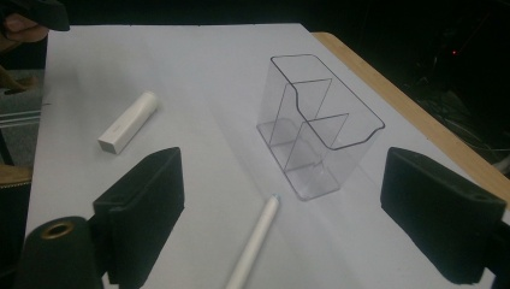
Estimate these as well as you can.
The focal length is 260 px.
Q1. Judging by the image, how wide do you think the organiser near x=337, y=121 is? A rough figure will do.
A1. 0.13 m

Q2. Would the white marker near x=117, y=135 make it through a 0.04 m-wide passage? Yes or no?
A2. yes

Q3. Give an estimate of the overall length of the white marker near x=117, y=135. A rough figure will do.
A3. 0.09 m

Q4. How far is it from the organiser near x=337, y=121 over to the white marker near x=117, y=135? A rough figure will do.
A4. 0.23 m

